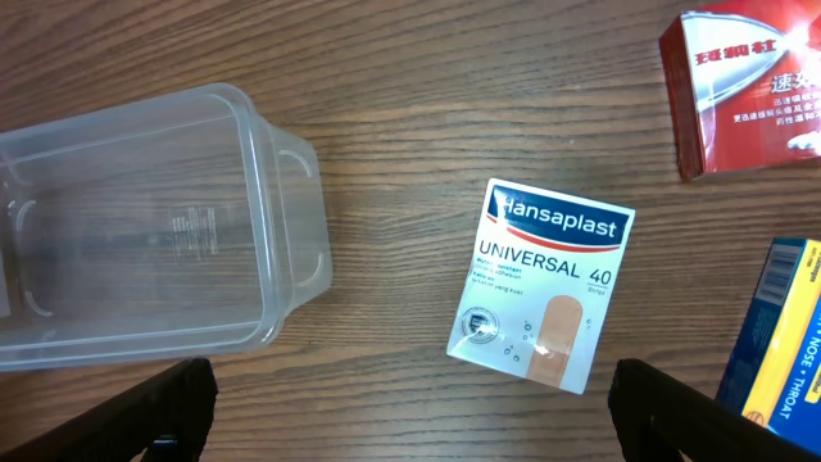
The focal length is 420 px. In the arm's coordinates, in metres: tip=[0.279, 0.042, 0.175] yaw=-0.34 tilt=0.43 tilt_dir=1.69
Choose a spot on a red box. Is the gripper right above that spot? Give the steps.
Red box: at (739, 45)
Spot straight below the gripper: (464, 270)
Gap right in the image ≈ 0.142 m
Gap up in the image ≈ 0.123 m
Image right, in the arm's axes = (cos(yaw), sin(yaw)) = (cos(-0.34), sin(-0.34)) = (0.943, -0.333)
Image up, in the arm's axes = (-sin(yaw), cos(yaw)) = (0.333, 0.943)
Move = gap right × image right + gap up × image up = 0.142 × (0.943, -0.333) + 0.123 × (0.333, 0.943) = (0.175, 0.069) m
Target = tip + move = (0.279, 0.042) + (0.175, 0.069) = (0.454, 0.111) m
Distance to move = √(0.175² + 0.069²) = 0.188 m
Lined up (within 0.02 m)? 0.188 ≥ 0.02, so no
